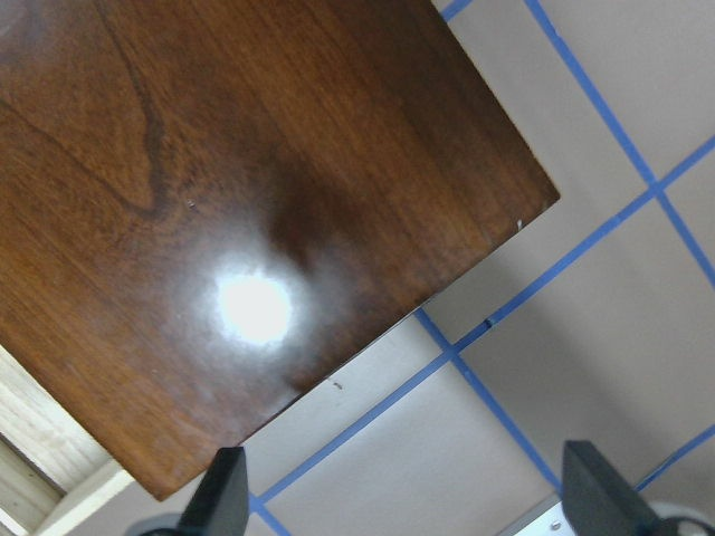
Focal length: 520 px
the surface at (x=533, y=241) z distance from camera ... 48 cm
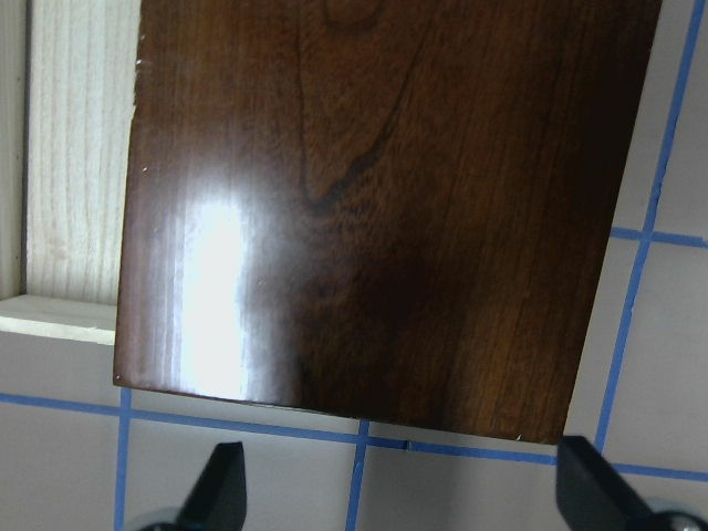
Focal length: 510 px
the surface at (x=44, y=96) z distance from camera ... 35 cm
